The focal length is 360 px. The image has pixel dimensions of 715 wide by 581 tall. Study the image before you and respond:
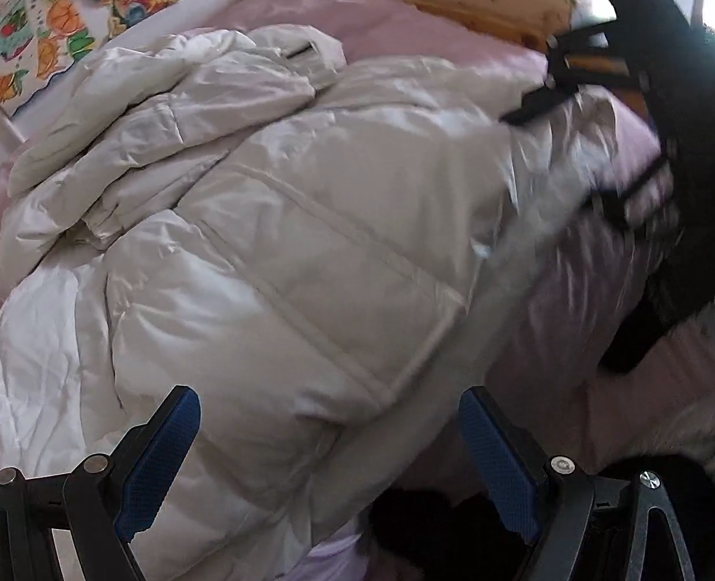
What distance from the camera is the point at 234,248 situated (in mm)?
156

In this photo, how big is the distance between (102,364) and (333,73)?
13.35 inches

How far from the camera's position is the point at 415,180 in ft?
0.478

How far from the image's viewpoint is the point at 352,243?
14.4 cm

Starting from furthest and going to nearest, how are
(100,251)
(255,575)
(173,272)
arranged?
1. (100,251)
2. (173,272)
3. (255,575)

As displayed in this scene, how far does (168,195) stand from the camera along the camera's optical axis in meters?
0.271

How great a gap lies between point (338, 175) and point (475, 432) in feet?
0.404

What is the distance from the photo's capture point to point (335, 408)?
4.74 inches

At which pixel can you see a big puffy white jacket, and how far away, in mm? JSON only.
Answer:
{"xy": [232, 227], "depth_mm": 161}

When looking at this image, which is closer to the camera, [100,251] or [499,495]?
[499,495]

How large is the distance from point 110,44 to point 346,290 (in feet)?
2.746

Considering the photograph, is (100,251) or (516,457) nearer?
(516,457)

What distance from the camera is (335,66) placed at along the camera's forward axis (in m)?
0.332

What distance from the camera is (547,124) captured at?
17.4 centimetres

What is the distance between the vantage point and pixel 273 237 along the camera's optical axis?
15.4 cm

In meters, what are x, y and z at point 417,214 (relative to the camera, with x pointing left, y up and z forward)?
(-0.025, 0.030, 0.139)

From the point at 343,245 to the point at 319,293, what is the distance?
23 mm

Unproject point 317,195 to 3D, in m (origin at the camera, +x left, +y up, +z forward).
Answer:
(0.018, 0.044, 0.158)
